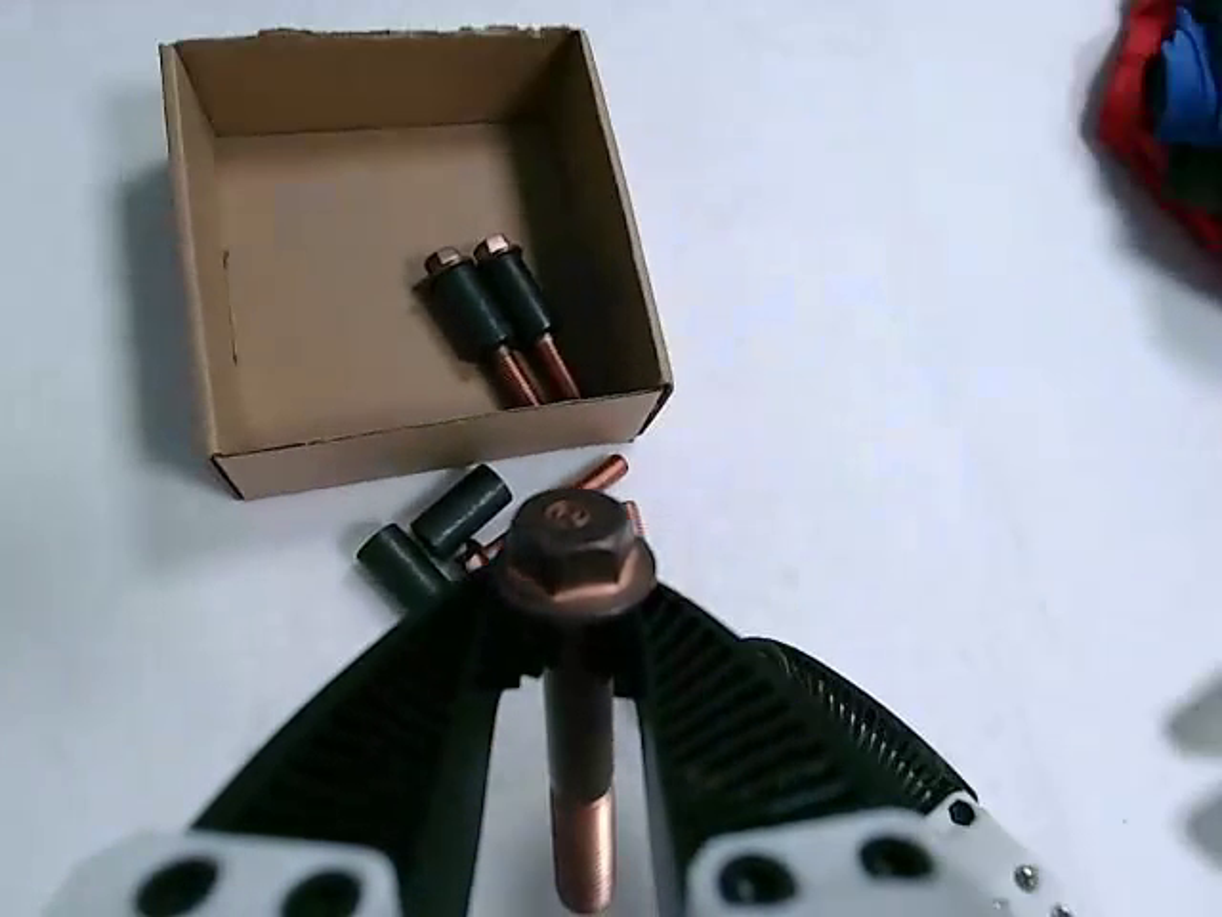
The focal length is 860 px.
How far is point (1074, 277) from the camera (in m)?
0.425
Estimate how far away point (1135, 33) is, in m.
0.455
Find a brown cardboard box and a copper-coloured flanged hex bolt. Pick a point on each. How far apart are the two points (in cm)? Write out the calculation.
Brown cardboard box: pixel (333, 157), depth ≈ 37.8 cm
Copper-coloured flanged hex bolt: pixel (575, 564), depth ≈ 11.7 cm
Difference in the image plane ≈ 18.7 cm
Depth difference = 37.8 - 11.7 = 26.1 cm
Distance = √(difference in the image plane² + depth difference²) = √(18.7² + 26.1²) = 32.1 cm
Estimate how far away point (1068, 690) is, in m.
0.356
